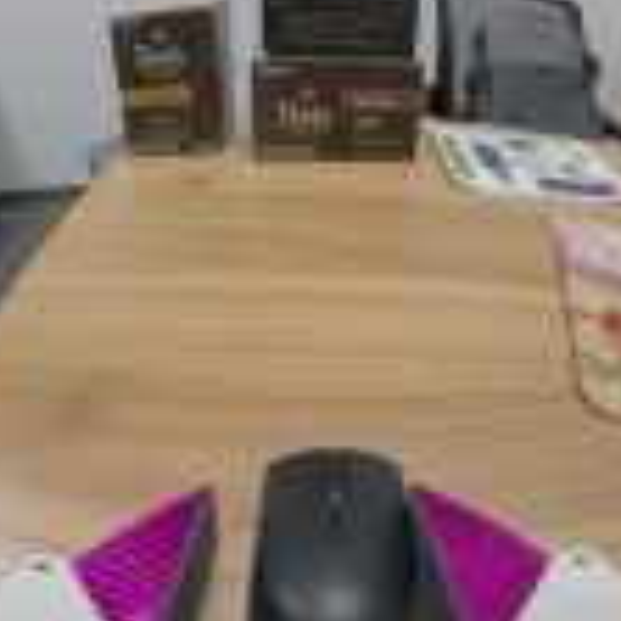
Q: Which has the lower depth value, the leaflet seen at (523,165) or the black Lenovo mouse seen at (327,595)?
(A) the leaflet (B) the black Lenovo mouse
A: B
Q: More than 92 centimetres between the camera and the darker box seen at (338,69)?
(A) No (B) Yes
A: A
Q: What's the depth of the wooden table seen at (248,332) in this frame?
(A) 40 centimetres (B) 28 centimetres
A: B
Q: What's the depth to pixel (198,114)?
(A) 122 centimetres (B) 60 centimetres (C) 42 centimetres (D) 85 centimetres
A: C
Q: From the camera, how far is pixel (618,332)?
(A) 27 centimetres (B) 49 centimetres
A: A
Q: If I'm looking through this camera, how far away is pixel (511,299)?
(A) 15 centimetres (B) 30 centimetres
A: B
Q: Identify whichever of pixel (120,495) and pixel (506,388) lies farther from the camera.
(A) pixel (120,495) (B) pixel (506,388)
A: B
Q: For the log: distance between the darker box seen at (338,69) and the leaflet seen at (523,165)?
(A) 21 centimetres (B) 8 centimetres (C) 13 centimetres
A: A
